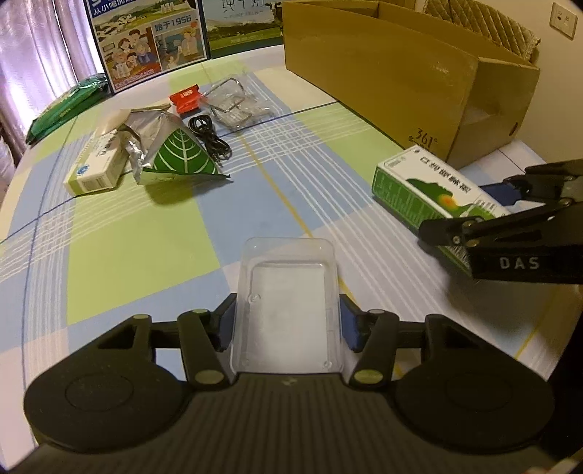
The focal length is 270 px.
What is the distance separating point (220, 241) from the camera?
20.7 centimetres

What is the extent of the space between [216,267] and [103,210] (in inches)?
6.14

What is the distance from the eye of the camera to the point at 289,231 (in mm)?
209

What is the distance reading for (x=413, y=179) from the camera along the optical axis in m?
0.185

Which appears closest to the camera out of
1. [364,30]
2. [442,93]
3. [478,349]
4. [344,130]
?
[478,349]

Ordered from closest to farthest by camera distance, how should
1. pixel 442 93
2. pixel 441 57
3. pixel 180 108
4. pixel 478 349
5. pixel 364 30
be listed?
1. pixel 478 349
2. pixel 441 57
3. pixel 442 93
4. pixel 364 30
5. pixel 180 108

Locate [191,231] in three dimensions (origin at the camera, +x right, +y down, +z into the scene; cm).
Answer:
(-8.0, -0.2, 21.4)

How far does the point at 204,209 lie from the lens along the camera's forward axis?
8.99 inches

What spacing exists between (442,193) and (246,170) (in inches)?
6.92

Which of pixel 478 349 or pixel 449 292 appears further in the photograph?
pixel 449 292

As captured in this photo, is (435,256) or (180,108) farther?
(180,108)

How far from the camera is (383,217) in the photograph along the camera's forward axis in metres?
0.213

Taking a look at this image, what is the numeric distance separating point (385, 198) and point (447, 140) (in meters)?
0.087

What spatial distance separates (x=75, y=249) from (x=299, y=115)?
29.5 centimetres

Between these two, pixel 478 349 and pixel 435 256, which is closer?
pixel 478 349

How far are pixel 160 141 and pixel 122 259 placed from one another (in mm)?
112

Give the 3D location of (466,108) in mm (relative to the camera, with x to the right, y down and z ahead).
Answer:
(145, -103, 172)

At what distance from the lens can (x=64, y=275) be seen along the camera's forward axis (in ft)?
0.621

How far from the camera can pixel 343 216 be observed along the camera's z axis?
21.6 centimetres

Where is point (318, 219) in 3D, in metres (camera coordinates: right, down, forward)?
(0.023, -0.011, 0.215)

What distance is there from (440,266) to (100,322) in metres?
0.263

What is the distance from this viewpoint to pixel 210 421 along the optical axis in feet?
0.148

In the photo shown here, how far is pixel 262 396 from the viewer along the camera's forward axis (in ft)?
0.177
